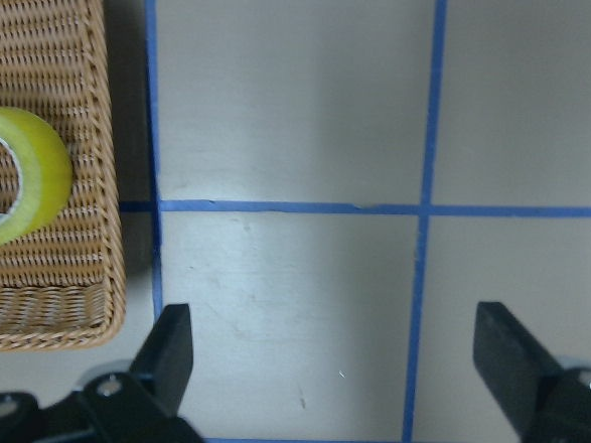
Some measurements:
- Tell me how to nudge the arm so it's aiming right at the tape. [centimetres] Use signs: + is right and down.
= -21.1, -3.4
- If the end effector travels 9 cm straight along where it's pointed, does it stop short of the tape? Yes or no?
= Yes.
